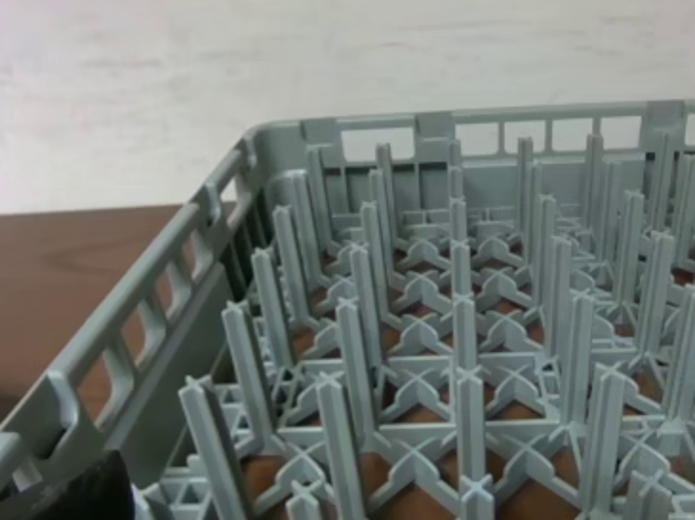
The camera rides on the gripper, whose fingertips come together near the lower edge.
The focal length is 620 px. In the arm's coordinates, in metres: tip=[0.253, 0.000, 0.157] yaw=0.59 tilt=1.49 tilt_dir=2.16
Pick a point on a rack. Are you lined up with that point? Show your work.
Rack: pixel (478, 391)
Going straight down, the gripper lands: below the picture
Offset right in the picture ≈ 0.010 m
Offset up in the picture ≈ 0.120 m
Picture right, in the arm's axes = (cos(yaw), sin(yaw)) = (cos(0.59), sin(0.59)) = (0.831, 0.556)
Picture up, in the arm's axes = (-sin(yaw), cos(yaw)) = (-0.556, 0.831)
Move = offset right × picture right + offset up × picture up = 0.010 × (0.831, 0.556) + 0.120 × (-0.556, 0.831) = (-0.058, 0.105) m
New position = tip + move = (0.253, 0.000) + (-0.058, 0.105) = (0.195, 0.105) m
Distance to move = √((-0.058)² + 0.105²) = 0.120 m
Lined up (within 0.02 m)? 0.120 ≥ 0.02, so no
